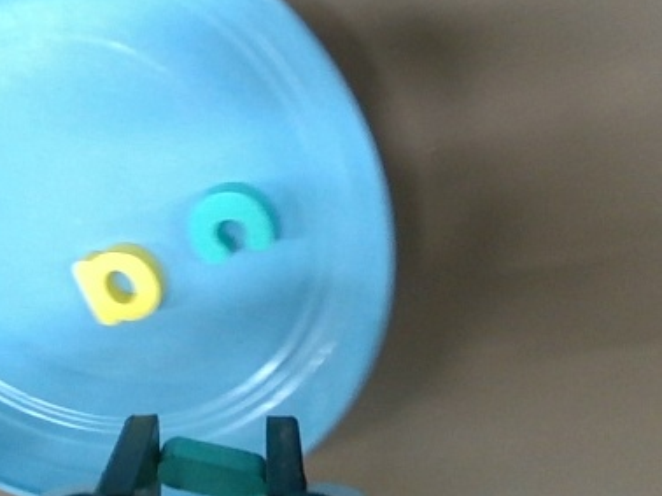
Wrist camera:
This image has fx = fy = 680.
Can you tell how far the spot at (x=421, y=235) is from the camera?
205 mm
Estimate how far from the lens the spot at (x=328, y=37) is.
182 mm
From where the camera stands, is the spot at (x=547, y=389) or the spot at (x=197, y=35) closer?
the spot at (x=197, y=35)
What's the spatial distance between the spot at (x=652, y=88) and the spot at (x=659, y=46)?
11 mm
